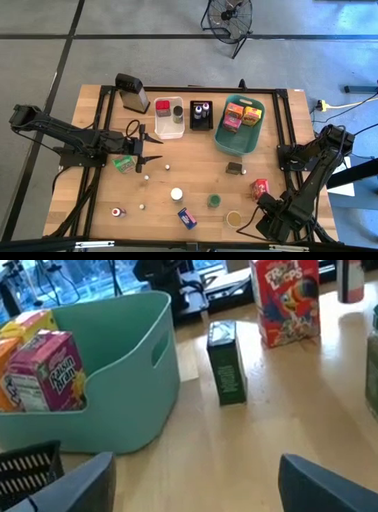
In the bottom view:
> How much left-right adjustment before the fingers are lined up with the pink box seen at (x=48, y=382)? Use a full sentence.
The TCP must translate sideways to align with the pink box seen at (x=48, y=382), by 0.134 meters to the left.
> How much left-right adjustment before the fingers are lined up with the teal basket seen at (x=134, y=366)? Use a full sentence.
The TCP must translate sideways to align with the teal basket seen at (x=134, y=366), by 0.037 meters to the left.
> From the fingertips, how far forward (along the gripper axis) is the teal basket seen at (x=134, y=366)? Use a full sentence.
The along-axis distance from the fingertips to the teal basket seen at (x=134, y=366) works out to 0.249 meters.
> What's the forward offset of the pink box seen at (x=48, y=382) from the fingertips along the tool axis? Use a full sentence.
The remaining forward travel before the fingers are even with the pink box seen at (x=48, y=382) is 0.293 meters.
